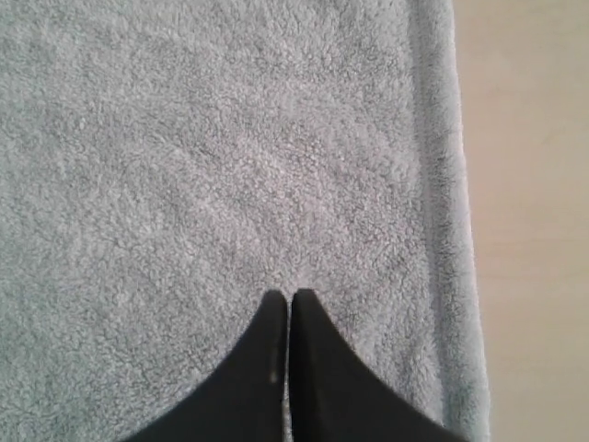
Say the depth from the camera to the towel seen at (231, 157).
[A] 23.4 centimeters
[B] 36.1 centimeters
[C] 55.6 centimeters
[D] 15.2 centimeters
[A] 23.4 centimeters
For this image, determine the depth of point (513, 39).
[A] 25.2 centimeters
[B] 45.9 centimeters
[A] 25.2 centimeters
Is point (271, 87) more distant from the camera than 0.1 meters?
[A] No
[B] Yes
[B] Yes
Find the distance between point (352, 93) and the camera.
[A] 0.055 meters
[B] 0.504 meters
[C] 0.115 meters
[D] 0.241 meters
[D] 0.241 meters
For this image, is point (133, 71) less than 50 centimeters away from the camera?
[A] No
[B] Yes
[B] Yes
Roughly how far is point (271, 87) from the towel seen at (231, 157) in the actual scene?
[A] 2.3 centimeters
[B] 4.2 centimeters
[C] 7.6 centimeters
[B] 4.2 centimeters
